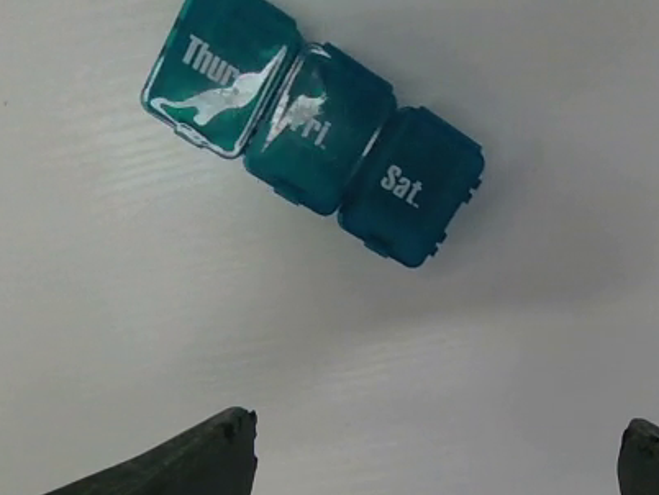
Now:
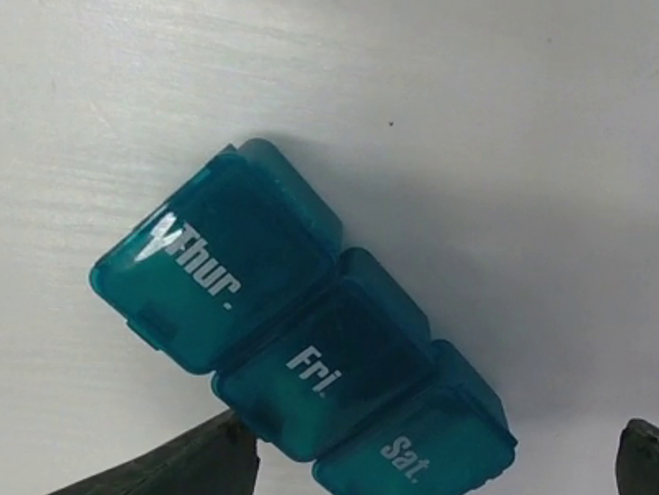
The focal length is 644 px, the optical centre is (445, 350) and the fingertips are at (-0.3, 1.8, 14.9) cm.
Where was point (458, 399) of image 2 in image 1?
[424, 119]
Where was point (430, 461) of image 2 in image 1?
[421, 182]
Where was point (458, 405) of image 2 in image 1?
[426, 125]
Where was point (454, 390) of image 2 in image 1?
[418, 112]
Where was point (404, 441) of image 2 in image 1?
[395, 169]
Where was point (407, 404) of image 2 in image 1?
[387, 137]
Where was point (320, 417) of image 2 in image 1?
[329, 167]
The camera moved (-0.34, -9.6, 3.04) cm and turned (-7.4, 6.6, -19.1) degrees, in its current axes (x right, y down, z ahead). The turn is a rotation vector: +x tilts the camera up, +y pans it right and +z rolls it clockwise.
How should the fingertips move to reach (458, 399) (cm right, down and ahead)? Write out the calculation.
Same point in image 1: (424, 119)
Lens distortion: small
Without the rotation = (424, 119) rotated by (7.4, -6.6, 19.1) degrees = (443, 14)
Shift in y = 14 - 399 = -385 px
Pixels from centre = 14 - 350 = -336 px
Depth = (focal length * move down - pixels from centre * move ahead) / shift = (644 * (-9.6) - (-336) * 3.04) / (-385) = (-6182.4 - (-1021.44)) / (-385) = -5160.96 / (-385) = 13.4 cm
Right of the camera = (x - centre x) * depth / focal length = (458 - 445) * 13.4 / 644 = 0.3 cm
Down from the camera = (y - centre y) * depth / focal length = (399 - 350) * 13.4 / 644 = 1.0 cm
Offset = (right, down, depth) - fingertips = (0.3, 1.0, 13.4) - (-0.3, 1.8, 14.9) = (0.6, -0.8, -1.5) cm
Between the fingers? maybe
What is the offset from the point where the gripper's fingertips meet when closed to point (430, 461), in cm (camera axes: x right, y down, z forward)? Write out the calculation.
Same point in image 1: (421, 182)
Lens distortion: small
Without the rotation = (421, 182) rotated by (7.4, -6.6, 19.1) degrees = (418, 79)
Shift in y = 79 - 461 = -382 px
Pixels from centre = 79 - 350 = -271 px
Depth = (focal length * move down - pixels from centre * move ahead) / shift = (644 * (-9.6) - (-271) * 3.04) / (-382) = (-6182.4 - (-823.84)) / (-382) = -5358.56 / (-382) = 14.0 cm
Right of the camera = (x - centre x) * depth / focal length = (430 - 445) * 14.0 / 644 = -0.3 cm
Down from the camera = (y - centre y) * depth / focal length = (461 - 350) * 14.0 / 644 = 2.4 cm
Offset = (right, down, depth) - fingertips = (-0.3, 2.4, 14.0) - (-0.3, 1.8, 14.9) = (0.0, 0.6, -0.9) cm
Between the fingers? yes
